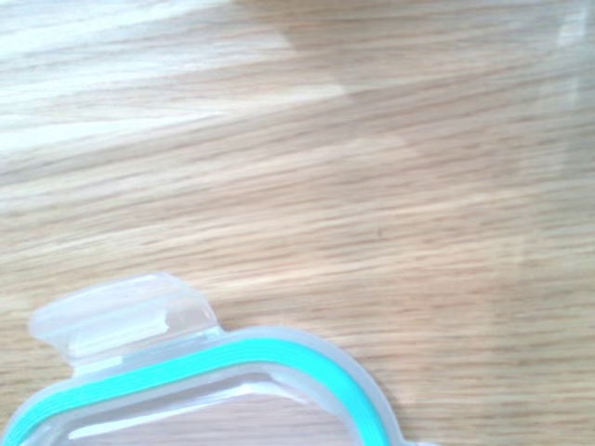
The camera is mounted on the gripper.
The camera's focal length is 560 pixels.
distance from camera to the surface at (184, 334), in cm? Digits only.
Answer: 16.5
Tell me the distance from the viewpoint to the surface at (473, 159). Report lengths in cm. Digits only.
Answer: 14.7
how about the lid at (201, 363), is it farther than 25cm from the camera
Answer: no
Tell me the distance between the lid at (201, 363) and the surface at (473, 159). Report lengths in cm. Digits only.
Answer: 9.5
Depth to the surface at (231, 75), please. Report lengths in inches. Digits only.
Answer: 6.4
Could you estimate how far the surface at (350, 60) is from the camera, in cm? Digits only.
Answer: 15.5
